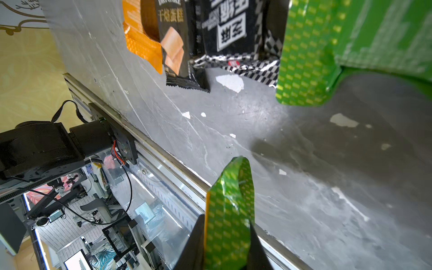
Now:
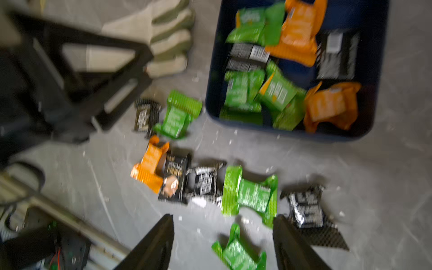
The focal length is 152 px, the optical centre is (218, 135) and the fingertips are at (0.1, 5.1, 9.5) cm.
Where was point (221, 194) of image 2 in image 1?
[277, 51]
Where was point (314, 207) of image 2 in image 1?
out of view
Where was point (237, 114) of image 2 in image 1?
out of view
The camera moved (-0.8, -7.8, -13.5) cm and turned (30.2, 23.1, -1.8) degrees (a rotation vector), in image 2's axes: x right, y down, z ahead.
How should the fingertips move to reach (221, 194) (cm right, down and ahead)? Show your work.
Match in image 1: (277, 51)
Lens distortion: small, but non-square pixels can throw off triangulation
Depth ≈ 22.8 cm
Right of the camera ≈ 0.4 cm
Down from the camera ≈ 8.3 cm
Offset = (right, down, depth) − fingertips = (0.4, 8.3, 22.8) − (0.1, 5.1, 9.5) = (0.3, 3.2, 13.3) cm
Would closing now pinch that exact spot? no
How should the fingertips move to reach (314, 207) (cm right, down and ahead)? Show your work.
Match in image 1: out of view, so can't triangulate
Depth ≈ 19.3 cm
Right of the camera ≈ 12.3 cm
Down from the camera ≈ 8.6 cm
Offset = (right, down, depth) − fingertips = (12.3, 8.6, 19.3) − (0.1, 5.1, 9.5) = (12.2, 3.5, 9.8) cm
Would closing now pinch that exact spot? no
